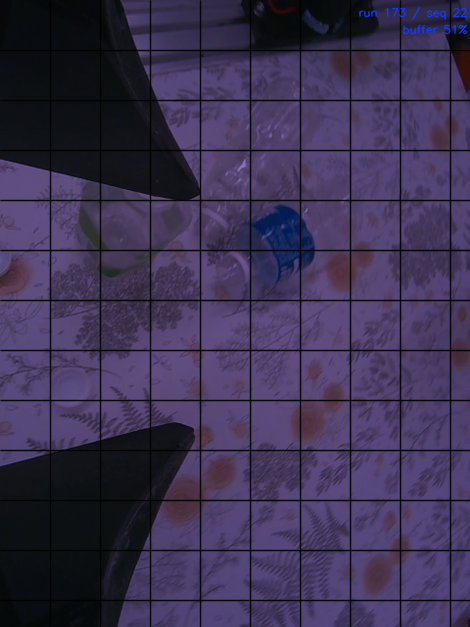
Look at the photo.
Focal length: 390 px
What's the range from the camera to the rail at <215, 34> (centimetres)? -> I'd say 40.6 centimeters.
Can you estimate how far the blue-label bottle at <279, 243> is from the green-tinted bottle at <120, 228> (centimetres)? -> The distance is about 15.2 centimeters.
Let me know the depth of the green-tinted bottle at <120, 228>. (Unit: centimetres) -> About 23.3 centimeters.
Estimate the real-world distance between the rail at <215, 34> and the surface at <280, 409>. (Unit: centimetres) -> Approximately 40.0 centimeters.
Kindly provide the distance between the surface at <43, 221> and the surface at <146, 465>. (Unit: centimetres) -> Just about 27.4 centimeters.
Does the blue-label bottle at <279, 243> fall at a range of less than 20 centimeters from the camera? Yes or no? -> No
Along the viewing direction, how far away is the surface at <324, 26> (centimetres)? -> 44.8 centimeters or so.
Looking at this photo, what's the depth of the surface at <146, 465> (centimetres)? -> Roughly 10.8 centimeters from the viewpoint.
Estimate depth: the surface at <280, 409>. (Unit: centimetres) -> The camera is 39.3 centimeters from the surface at <280, 409>.
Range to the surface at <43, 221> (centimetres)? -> 31.5 centimeters, roughly.
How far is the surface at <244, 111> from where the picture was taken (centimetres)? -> 41.0 centimeters, roughly.
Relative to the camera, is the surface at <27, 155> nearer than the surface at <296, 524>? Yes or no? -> Yes
